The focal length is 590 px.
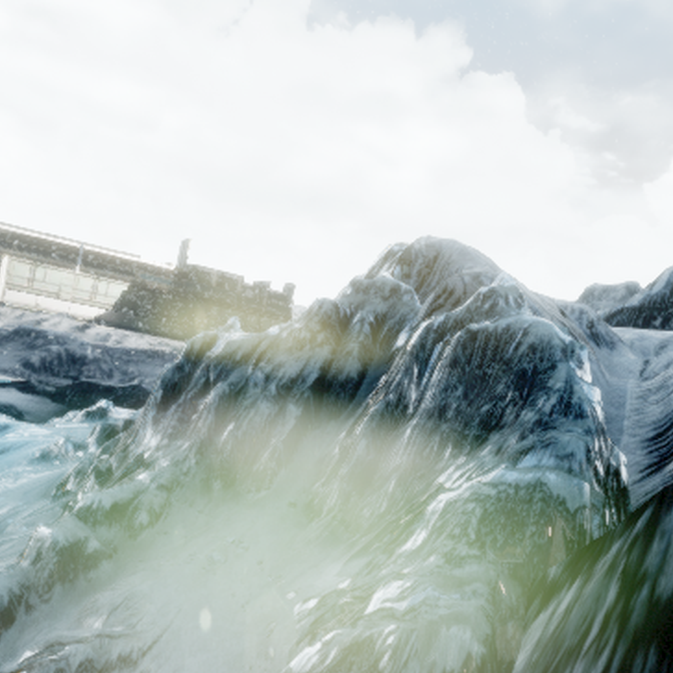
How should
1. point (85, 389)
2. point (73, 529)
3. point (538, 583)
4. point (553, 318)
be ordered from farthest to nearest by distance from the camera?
point (85, 389)
point (553, 318)
point (73, 529)
point (538, 583)

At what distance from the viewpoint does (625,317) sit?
1746 centimetres

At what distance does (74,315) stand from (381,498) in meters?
34.3

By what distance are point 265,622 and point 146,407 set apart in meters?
3.32

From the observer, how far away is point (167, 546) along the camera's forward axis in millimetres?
5094

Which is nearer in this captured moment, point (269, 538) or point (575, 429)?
point (575, 429)

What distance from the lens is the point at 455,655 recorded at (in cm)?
338

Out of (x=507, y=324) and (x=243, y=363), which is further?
(x=243, y=363)

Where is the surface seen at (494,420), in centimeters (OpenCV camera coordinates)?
(121, 67, 470)

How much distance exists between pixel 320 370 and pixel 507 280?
213 cm

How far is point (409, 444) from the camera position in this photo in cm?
501

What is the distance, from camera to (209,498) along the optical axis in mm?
5538

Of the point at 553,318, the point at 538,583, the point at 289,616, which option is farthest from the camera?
the point at 553,318

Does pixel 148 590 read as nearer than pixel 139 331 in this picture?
Yes

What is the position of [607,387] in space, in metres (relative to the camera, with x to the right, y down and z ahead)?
(3.63, 0.73, 8.36)

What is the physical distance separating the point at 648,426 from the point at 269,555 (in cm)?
457

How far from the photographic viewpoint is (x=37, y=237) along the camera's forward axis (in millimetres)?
36263

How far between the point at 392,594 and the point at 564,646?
1.02 meters

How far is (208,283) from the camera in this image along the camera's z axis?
132 ft

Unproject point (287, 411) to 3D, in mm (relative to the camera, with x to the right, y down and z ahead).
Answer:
(-525, 793, 6078)

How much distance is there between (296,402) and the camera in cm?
615

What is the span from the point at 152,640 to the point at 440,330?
142 inches

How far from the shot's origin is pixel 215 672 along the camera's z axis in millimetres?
3942
